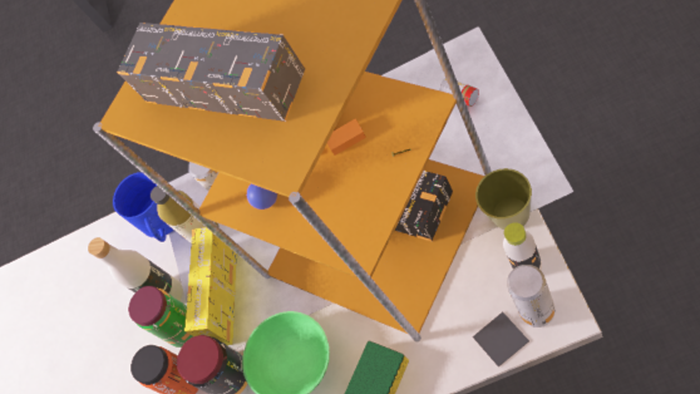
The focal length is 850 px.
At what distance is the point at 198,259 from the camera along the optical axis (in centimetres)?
141.4

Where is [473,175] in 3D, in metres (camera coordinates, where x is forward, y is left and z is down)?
(1.421, -0.204, -0.036)

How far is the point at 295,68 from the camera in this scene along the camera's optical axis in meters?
0.94

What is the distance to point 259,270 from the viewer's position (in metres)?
1.43

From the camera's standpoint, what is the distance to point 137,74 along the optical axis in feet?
3.10

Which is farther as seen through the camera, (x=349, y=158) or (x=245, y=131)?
(x=349, y=158)

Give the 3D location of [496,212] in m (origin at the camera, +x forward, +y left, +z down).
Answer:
(1.384, -0.234, 0.025)

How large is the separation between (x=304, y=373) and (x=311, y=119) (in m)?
0.58

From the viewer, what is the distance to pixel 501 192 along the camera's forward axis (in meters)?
1.38

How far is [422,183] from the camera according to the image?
1378 millimetres

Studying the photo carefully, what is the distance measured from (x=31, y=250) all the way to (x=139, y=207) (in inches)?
48.29

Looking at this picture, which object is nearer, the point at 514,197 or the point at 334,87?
the point at 334,87

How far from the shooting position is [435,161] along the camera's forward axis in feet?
4.77

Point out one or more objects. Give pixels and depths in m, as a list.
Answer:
- box (213, 69): 0.910 m
- cup (504, 197): 1.387 m
- bowl (286, 356): 1.392 m
- jar (212, 367): 1.301 m

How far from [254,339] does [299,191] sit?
55.1 cm

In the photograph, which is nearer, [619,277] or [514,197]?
[514,197]

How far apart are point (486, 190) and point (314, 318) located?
1.147ft

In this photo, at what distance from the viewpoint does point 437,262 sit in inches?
54.12
